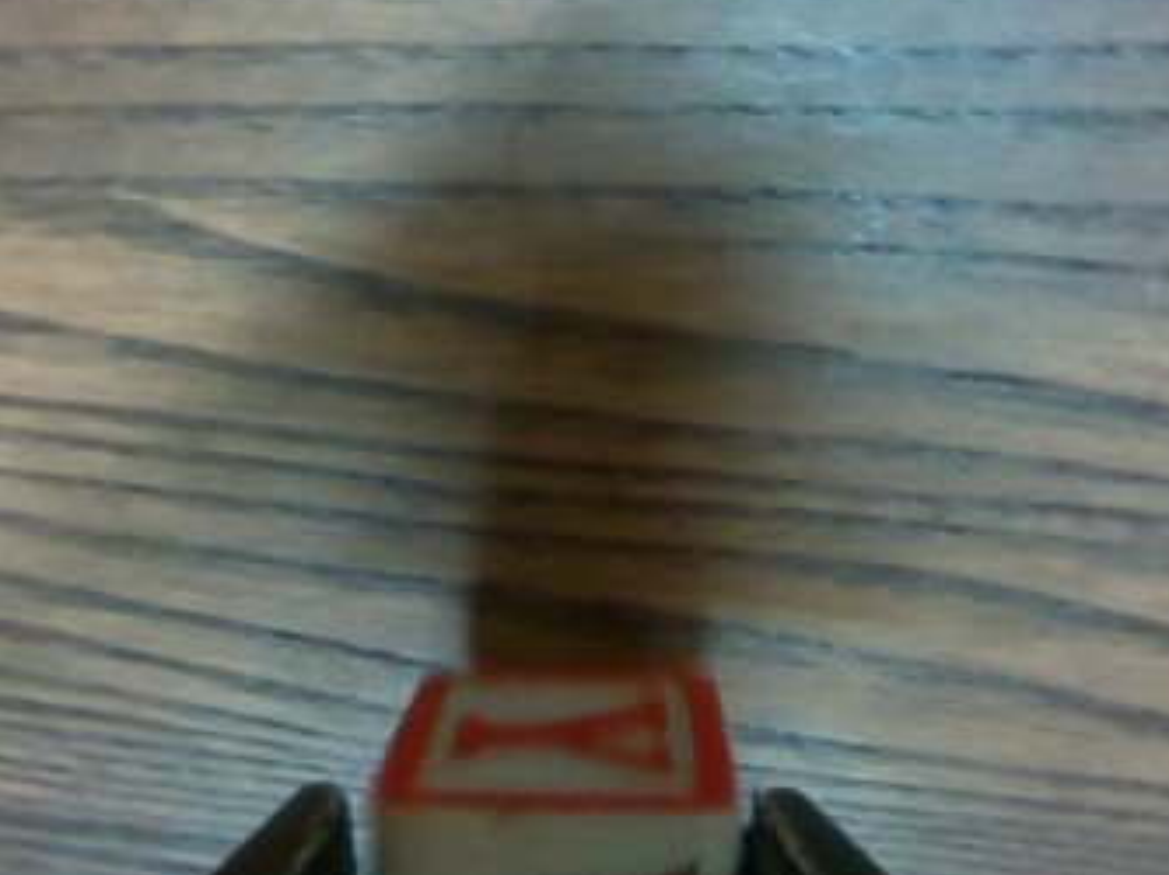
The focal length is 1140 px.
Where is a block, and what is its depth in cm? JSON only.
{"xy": [558, 792], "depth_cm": 8.8}
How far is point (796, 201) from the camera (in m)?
0.115
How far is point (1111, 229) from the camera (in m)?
0.112
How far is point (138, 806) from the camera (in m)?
0.133
